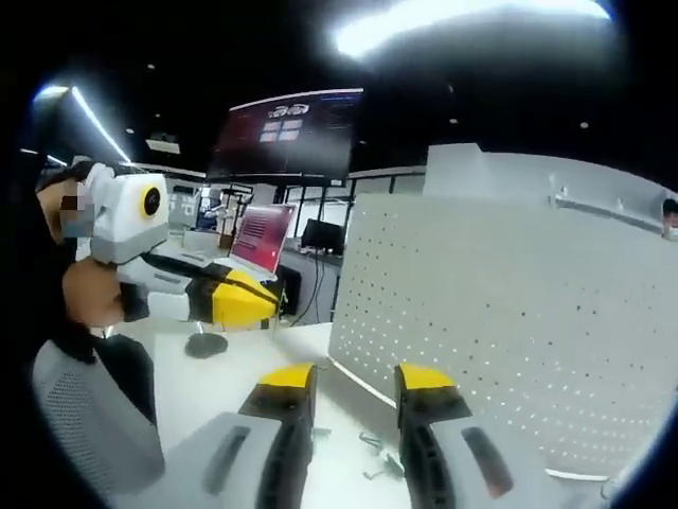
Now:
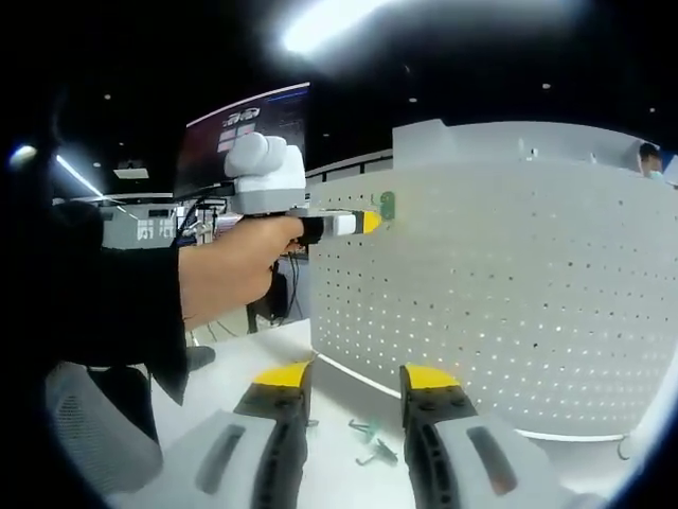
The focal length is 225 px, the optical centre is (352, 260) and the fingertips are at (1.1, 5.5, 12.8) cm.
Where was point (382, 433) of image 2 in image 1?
[392, 448]
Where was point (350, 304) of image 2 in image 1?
[367, 315]
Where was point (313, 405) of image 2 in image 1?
[319, 408]
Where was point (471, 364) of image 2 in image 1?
[473, 388]
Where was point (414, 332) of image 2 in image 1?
[425, 351]
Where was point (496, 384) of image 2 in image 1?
[493, 409]
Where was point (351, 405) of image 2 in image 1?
[363, 418]
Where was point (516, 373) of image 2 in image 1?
[513, 403]
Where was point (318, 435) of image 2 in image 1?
[328, 444]
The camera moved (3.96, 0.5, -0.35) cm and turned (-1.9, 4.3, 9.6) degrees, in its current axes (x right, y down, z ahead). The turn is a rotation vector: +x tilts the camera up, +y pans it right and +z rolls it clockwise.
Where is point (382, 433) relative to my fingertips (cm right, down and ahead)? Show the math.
Match in image 1: (392, 448)
Lens distortion: too large to triangulate
Estimated depth ≈ 24.9 cm
Right of the camera ≈ 4.4 cm
Down from the camera ≈ 24.7 cm
Offset = (right, down, depth) − fingertips = (4.4, 24.7, 24.9) − (1.1, 5.5, 12.8) = (3.3, 19.2, 12.1) cm
Between the fingers? no
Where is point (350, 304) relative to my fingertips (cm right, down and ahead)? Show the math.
Match in image 1: (367, 315)
Lens distortion: small
Without the rotation = (367, 315) rotated by (1.9, -4.3, -9.6) degrees = (358, 305)
Shift in x = 358 − 350 = 8 px, too small to triangulate
Estimated depth ≈ 39.2 cm
Right of the camera = (x − centre x) × depth ÷ focal length = (350 − 352) × 39.2 ÷ 225 = -0.3 cm
Down from the camera = (y − centre y) × depth ÷ focal length = (304 − 260) × 39.2 ÷ 225 = 7.7 cm
Offset = (right, down, depth) − fingertips = (-0.3, 7.7, 39.2) − (1.1, 5.5, 12.8) = (-1.4, 2.2, 26.4) cm
Between the fingers? no
